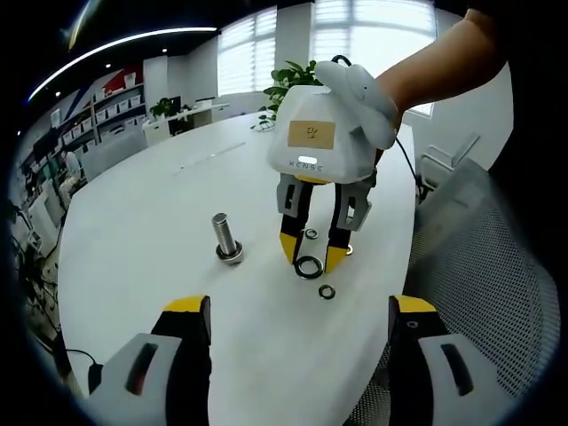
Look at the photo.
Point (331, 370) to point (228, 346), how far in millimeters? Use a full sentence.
The direct distance between point (331, 370) and point (228, 346) works out to 103 mm.
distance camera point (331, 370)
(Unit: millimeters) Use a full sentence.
Relative to the camera, point (331, 370) sits at a depth of 132 mm.
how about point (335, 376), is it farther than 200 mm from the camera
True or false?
False.
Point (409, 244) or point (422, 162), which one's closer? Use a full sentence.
Out of point (422, 162) and point (409, 244), closest to the camera is point (409, 244).
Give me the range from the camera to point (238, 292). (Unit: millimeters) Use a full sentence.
Point (238, 292) appears at a camera distance of 199 mm.
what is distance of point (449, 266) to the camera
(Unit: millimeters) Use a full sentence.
Measured from the camera, point (449, 266) is 167 mm away.
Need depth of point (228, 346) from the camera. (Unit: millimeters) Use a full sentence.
Measured from the camera, point (228, 346) is 147 mm away.
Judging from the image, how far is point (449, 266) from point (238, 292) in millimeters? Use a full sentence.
The real-world distance between point (449, 266) and point (238, 292) is approximately 261 mm.
